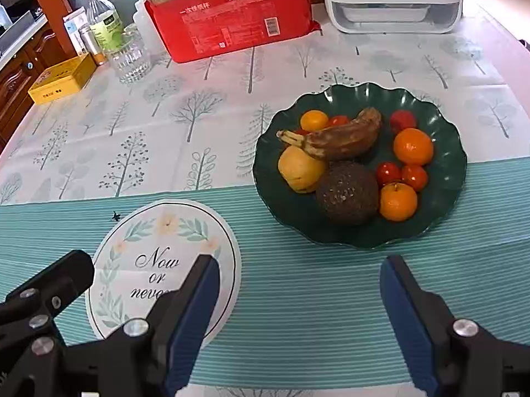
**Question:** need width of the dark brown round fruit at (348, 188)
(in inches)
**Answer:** 2.3 in.

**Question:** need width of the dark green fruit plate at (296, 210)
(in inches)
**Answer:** 9.4 in.

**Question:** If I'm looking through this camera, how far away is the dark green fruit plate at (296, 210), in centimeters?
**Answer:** 34.4 cm.

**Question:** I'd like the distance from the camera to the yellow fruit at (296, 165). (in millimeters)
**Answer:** 343 mm.

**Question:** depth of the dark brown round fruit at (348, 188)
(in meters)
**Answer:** 0.310 m.

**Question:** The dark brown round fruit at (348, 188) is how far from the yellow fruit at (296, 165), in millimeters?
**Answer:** 62 mm.

